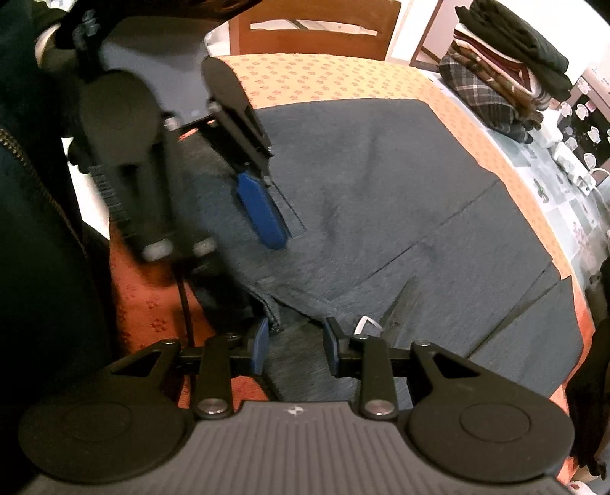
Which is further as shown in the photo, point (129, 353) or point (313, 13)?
point (313, 13)

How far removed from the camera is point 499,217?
0.864 ft

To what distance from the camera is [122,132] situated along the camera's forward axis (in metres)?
0.094

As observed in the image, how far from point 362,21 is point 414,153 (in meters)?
0.492

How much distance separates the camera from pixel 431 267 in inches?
9.00

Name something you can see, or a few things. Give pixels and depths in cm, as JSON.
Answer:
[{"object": "wooden chair", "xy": [316, 27], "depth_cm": 49.1}, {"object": "white label", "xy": [360, 325], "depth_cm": 19.3}, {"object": "orange tablecloth", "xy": [327, 79], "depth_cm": 36.5}]

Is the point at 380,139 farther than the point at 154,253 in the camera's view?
Yes

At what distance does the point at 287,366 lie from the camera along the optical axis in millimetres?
180

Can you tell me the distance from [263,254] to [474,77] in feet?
1.835

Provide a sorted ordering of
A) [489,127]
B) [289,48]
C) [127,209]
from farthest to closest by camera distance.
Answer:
[289,48]
[489,127]
[127,209]

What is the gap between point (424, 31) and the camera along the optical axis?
1965mm

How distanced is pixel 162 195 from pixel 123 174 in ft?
0.073

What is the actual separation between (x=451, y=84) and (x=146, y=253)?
64.0 cm

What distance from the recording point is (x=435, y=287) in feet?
0.722

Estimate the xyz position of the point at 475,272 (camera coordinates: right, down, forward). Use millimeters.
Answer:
(167, 15, 231)

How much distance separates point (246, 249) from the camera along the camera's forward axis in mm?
212

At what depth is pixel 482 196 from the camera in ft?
0.898

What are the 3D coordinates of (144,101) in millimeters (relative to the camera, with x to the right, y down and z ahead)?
(-71, -72, 102)
